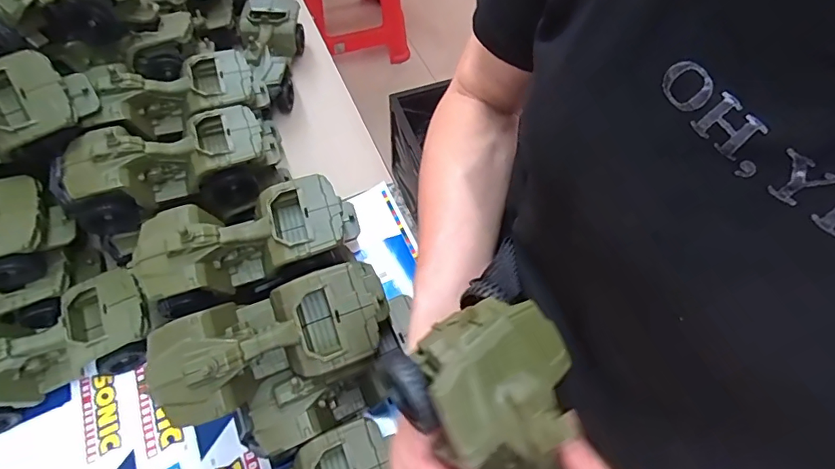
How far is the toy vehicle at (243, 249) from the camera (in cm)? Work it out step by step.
Endpoints: (130, 269), (352, 214)
Real size: about 20.7 cm
Size in pixels = sqrt((352 - 130)^2 + (269 - 214)^2) = 229 px
Focal length: about 490 px
Depth = focal length * real size / size in pixels = 490 * 20.7 / 229 = 44.3 cm
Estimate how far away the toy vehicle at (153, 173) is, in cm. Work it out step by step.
Endpoints: (52, 191), (283, 152)
Real size: about 23.5 cm
Size in pixels = sqrt((283 - 52)^2 + (191 - 152)^2) = 234 px
Depth = focal length * real size / size in pixels = 490 * 23.5 / 234 = 49.2 cm
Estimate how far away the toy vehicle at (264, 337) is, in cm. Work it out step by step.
Endpoints: (146, 385), (386, 304)
Real size: about 20.9 cm
Size in pixels = sqrt((386 - 146)^2 + (385 - 304)^2) = 253 px
Depth = focal length * real size / size in pixels = 490 * 20.9 / 253 = 40.5 cm
